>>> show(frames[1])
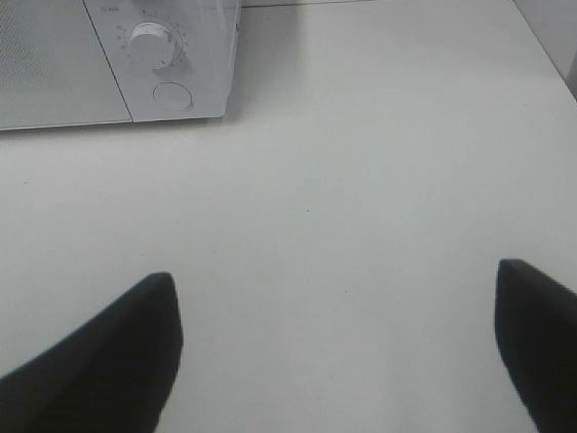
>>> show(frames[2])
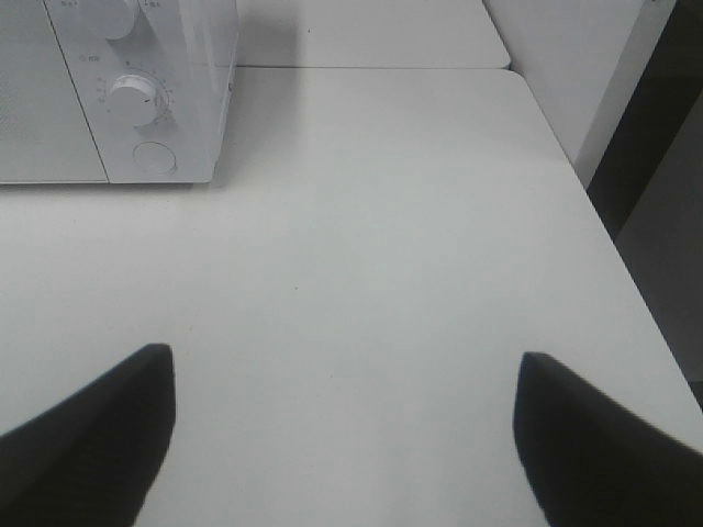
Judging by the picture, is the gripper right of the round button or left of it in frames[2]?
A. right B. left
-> A
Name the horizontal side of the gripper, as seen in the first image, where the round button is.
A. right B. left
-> B
